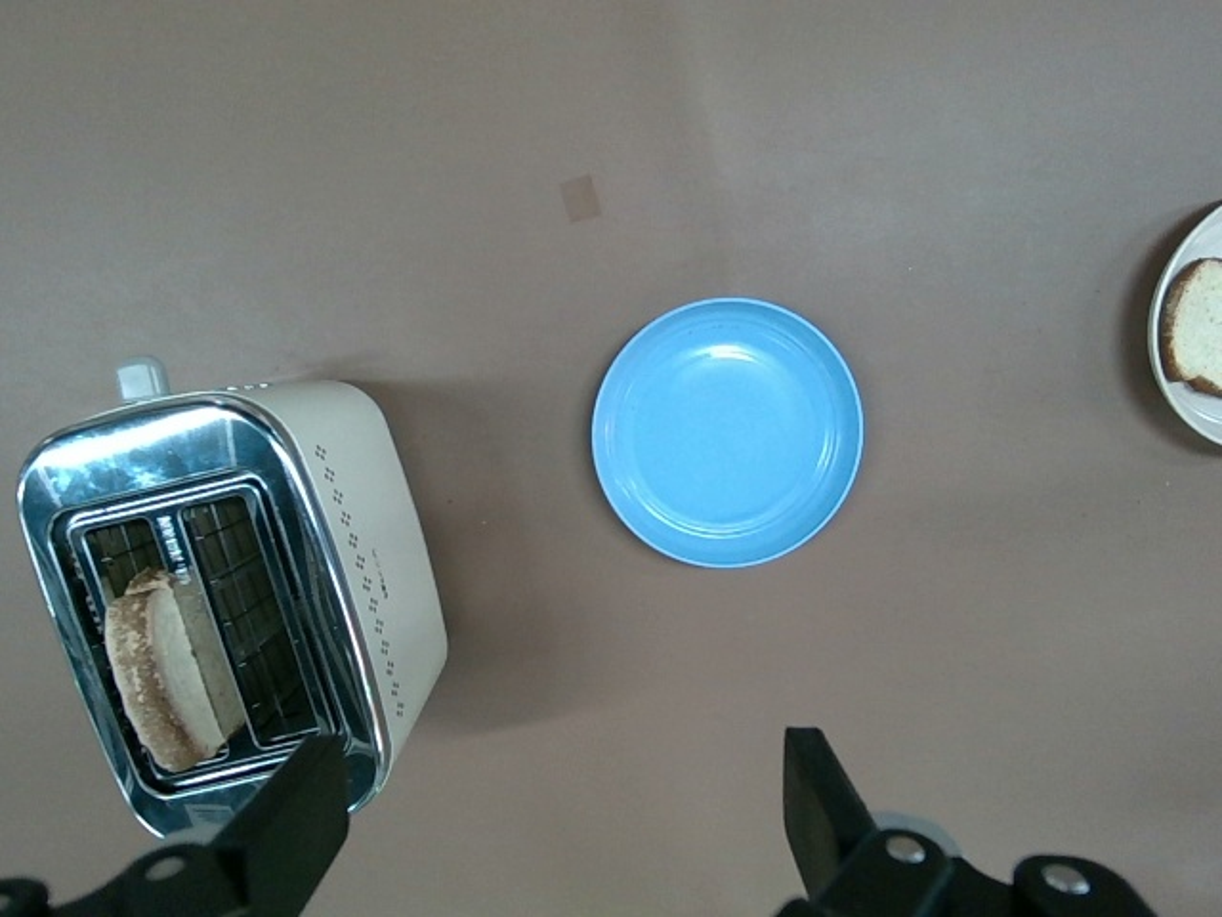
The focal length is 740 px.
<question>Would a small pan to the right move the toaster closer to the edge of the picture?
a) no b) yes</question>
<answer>b</answer>
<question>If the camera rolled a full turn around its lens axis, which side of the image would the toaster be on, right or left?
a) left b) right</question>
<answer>a</answer>
